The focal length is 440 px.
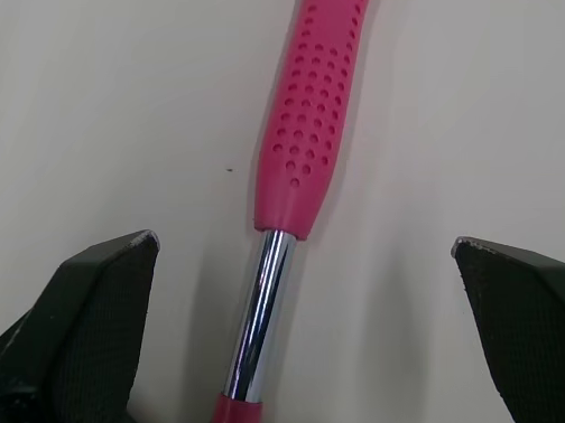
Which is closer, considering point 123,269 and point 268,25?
point 123,269

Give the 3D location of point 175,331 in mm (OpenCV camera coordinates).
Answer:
(-30, 33, 120)

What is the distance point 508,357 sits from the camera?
0.265 ft

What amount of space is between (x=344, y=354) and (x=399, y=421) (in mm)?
23

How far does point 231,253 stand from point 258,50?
0.067 meters

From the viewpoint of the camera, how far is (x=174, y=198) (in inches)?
5.09

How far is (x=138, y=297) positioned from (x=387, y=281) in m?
0.072

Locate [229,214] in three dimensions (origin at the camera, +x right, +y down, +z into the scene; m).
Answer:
(-0.016, 0.001, 0.130)

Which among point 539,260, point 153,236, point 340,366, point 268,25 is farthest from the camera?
point 268,25

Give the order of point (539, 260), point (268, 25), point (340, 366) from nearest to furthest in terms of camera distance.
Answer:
point (539, 260) → point (340, 366) → point (268, 25)

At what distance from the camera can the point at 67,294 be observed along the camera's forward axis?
6.5cm

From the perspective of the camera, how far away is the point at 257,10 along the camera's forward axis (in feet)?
0.484

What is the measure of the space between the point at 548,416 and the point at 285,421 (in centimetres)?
6.7

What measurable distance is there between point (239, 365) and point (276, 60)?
0.095 metres

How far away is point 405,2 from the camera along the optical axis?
0.501 ft

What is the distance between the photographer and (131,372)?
0.278 ft

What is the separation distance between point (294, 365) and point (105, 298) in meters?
0.067

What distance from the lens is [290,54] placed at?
13.3cm

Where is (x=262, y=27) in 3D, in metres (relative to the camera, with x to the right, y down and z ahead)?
(-0.007, -0.061, 0.146)

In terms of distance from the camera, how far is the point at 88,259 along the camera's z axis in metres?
0.074

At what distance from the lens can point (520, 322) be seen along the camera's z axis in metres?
0.076

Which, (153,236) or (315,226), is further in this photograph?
(315,226)

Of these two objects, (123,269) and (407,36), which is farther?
(407,36)
